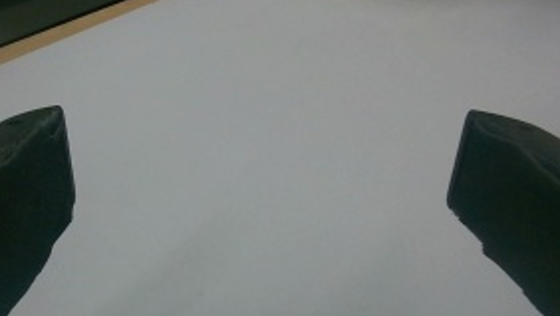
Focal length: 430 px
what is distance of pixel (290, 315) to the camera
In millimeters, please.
The depth is 170 millimeters.
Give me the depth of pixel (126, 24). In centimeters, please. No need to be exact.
The camera is 43 centimeters from pixel (126, 24).
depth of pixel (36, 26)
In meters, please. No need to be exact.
1.58 meters.
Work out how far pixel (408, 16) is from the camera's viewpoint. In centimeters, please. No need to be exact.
Around 39 centimeters.
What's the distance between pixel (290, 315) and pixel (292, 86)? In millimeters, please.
Just about 178 millimeters.
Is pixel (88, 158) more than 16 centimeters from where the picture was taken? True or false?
true
